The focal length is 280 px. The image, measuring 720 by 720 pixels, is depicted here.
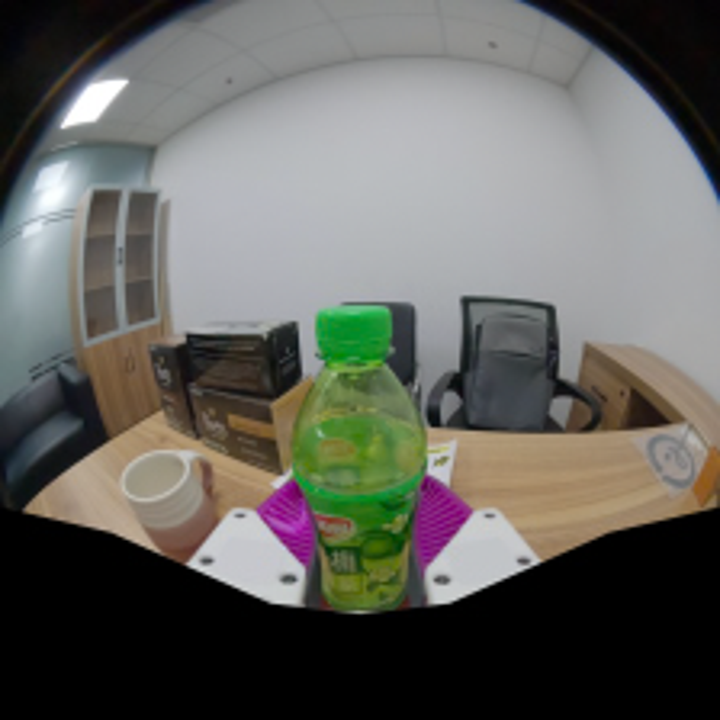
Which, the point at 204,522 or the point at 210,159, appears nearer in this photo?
the point at 204,522

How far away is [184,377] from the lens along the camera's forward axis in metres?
0.330

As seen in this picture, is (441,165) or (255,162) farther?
(255,162)

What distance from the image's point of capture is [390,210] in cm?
127.2

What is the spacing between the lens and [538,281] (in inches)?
44.95

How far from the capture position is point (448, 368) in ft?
4.578

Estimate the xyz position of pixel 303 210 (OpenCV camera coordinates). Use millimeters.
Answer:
(-325, -828, 1395)

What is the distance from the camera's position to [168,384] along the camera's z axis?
0.341 metres

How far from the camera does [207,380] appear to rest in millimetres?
301

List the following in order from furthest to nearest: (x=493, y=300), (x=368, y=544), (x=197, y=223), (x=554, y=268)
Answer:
(x=197, y=223), (x=554, y=268), (x=493, y=300), (x=368, y=544)

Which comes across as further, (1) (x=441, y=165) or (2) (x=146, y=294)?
(2) (x=146, y=294)

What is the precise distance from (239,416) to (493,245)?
132.0 centimetres

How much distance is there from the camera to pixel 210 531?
18.3 cm

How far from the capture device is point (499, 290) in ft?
4.005

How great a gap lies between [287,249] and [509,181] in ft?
4.170

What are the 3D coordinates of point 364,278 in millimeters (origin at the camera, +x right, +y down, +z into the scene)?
(15, -412, 1403)

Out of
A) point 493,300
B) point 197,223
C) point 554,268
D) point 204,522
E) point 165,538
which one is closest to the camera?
point 165,538

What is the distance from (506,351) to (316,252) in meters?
1.088

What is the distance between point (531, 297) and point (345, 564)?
1419 mm

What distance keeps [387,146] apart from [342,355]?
1566 millimetres

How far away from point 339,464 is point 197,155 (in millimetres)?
2555

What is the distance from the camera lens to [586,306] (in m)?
1.076

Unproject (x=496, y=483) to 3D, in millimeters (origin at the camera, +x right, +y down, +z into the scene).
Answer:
(152, 142, 268)
